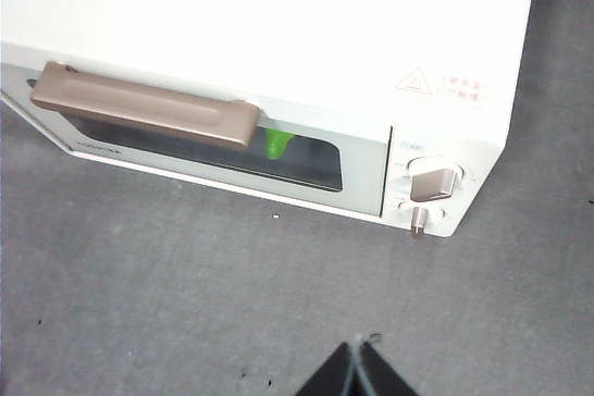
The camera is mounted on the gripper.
What is the distance between the camera and the cap?
Options: 672 mm | 356 mm | 188 mm
Answer:
356 mm
Give your best guess for how wide the bar handle is.
Options: 26 mm | 37 mm
Answer:
26 mm
So how long's the bar handle?
Options: 80 mm | 137 mm
Answer:
137 mm
